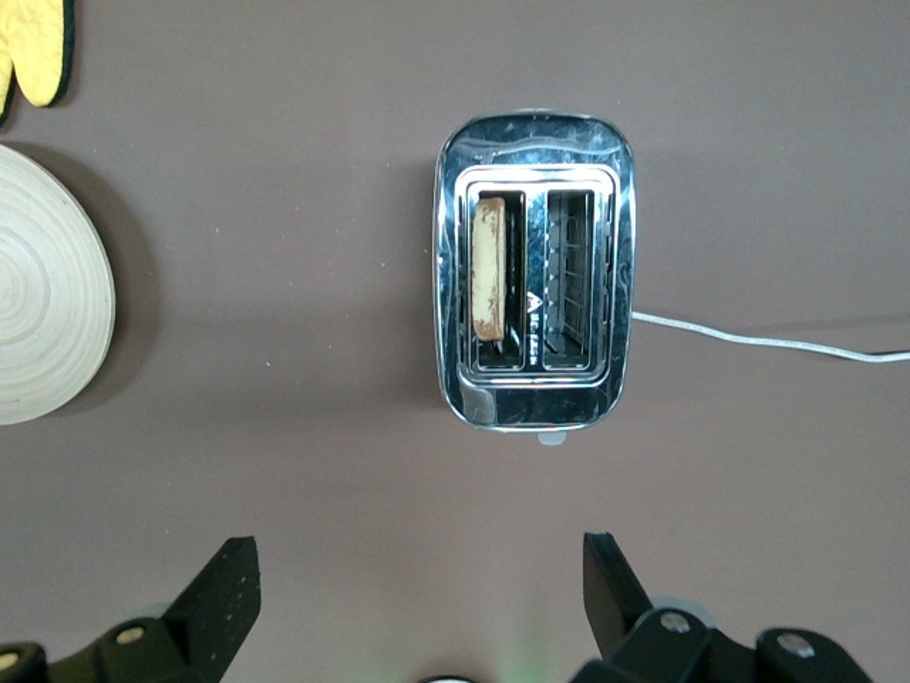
Q: My hand camera: how far up or down to the toaster located at (535, 185) from my aim? Give it in centimeters. Leave out the unit. Count down as positive.
A: -14.7
Q: left or right for the toaster located at (535, 185)
A: right
Q: What's the remaining forward stroke to the toaster located at (535, 185)? Give it in centimeters. Leave out the unit.
A: 26.0
